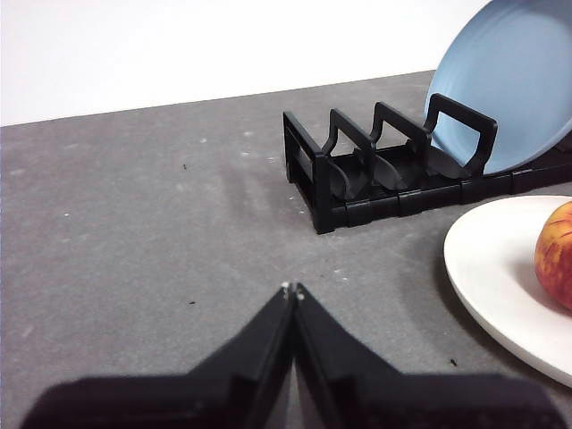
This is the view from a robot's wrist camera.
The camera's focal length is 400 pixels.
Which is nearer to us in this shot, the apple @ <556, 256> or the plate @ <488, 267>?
the apple
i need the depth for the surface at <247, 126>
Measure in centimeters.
61.9 cm
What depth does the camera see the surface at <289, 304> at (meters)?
0.113 m
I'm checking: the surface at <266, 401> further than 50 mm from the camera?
yes
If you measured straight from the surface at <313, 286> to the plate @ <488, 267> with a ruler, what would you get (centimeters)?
13.4 cm
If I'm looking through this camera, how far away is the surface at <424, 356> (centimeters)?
25.3 cm
